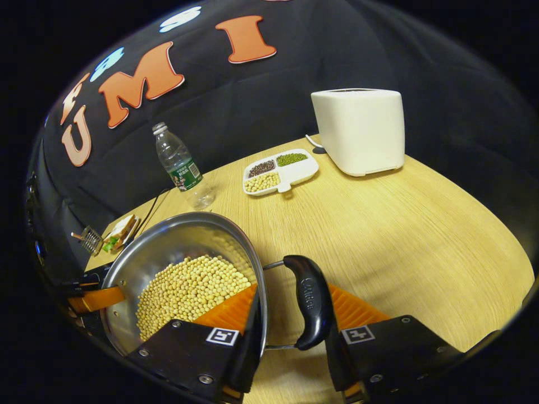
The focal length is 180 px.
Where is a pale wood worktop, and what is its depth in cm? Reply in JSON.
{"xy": [405, 235], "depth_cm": 17.0}
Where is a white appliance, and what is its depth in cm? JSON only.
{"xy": [360, 129], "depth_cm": 21.4}
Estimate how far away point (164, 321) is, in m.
0.139
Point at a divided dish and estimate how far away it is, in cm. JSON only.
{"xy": [281, 171], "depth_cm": 33.9}
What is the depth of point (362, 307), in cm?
8.8
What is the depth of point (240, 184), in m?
0.382
